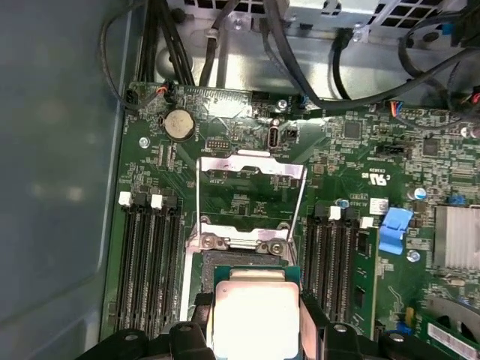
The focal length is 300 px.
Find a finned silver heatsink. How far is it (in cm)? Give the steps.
Position in the image: (457, 224)
Opposite edges: (456, 267), (459, 207)
Size in the image = √((459 - 456)² + (267 - 207)²) = 60 px
Actual size ≈ 4.1 cm
Distance from the camera = focal length · actual size / size in the image = 300 · 4.1 / 60 = 20.5 cm
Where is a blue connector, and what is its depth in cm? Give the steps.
Position in the image: (394, 226)
Opposite edges: (387, 251), (400, 209)
Size in the image = √((400 - 387)² + (251 - 209)²) = 44 px
Actual size ≈ 3.0 cm
Distance from the camera = focal length · actual size / size in the image = 300 · 3.0 / 44 = 20.5 cm
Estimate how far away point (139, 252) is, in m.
0.200
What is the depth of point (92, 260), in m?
0.185
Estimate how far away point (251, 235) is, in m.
0.199
